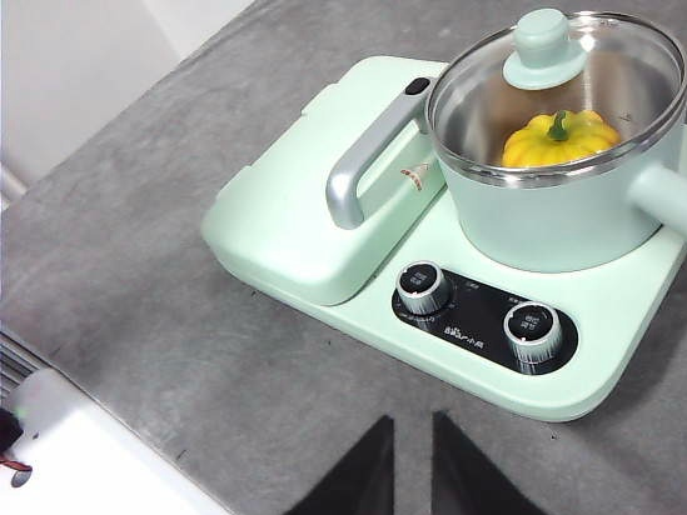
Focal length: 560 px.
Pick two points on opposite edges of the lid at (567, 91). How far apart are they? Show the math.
Real span ≈ 15.3 cm
Edge pixels: (431, 129), (685, 59)
Span in pixels = √((685 - 431)² + (129 - 59)²) = 263 px
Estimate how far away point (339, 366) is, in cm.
45.2
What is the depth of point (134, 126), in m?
0.82
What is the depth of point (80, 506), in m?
0.44
